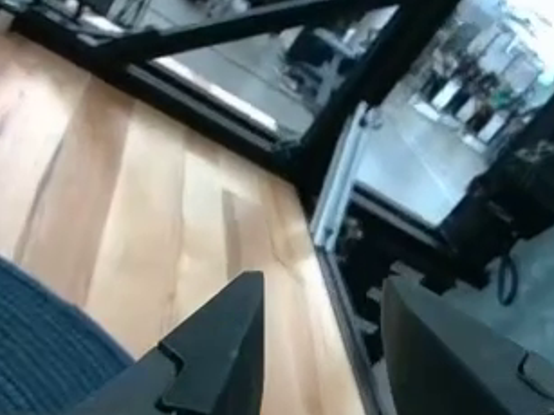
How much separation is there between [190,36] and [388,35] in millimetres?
183

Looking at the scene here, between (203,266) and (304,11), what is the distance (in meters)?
0.27

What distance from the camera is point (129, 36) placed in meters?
0.52

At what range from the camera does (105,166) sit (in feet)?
1.34

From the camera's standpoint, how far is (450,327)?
0.269ft

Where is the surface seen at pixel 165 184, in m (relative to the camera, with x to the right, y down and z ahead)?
(-0.084, -0.017, 0.440)

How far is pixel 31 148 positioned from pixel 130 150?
91 mm

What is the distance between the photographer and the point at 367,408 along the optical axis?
0.36 m

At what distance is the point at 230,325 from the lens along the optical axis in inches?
3.18

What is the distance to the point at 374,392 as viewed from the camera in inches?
14.94

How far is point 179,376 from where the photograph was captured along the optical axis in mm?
66

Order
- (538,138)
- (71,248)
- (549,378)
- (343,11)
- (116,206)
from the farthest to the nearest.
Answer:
(538,138) > (343,11) > (116,206) > (71,248) > (549,378)

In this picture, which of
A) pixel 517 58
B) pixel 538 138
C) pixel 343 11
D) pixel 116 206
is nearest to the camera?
pixel 116 206

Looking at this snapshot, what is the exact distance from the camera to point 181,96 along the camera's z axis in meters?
0.56

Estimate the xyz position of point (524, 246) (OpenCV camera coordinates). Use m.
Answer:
(0.290, 0.045, 0.682)

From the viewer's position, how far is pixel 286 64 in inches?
139.69

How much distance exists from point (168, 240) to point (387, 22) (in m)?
0.31

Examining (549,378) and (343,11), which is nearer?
(549,378)

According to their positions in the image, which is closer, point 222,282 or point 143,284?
point 143,284

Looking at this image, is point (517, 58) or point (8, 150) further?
point (517, 58)

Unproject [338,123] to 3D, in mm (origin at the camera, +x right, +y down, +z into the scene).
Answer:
(61, -83, 576)

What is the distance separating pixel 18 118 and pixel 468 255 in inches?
20.04

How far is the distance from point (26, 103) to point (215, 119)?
19.5 centimetres
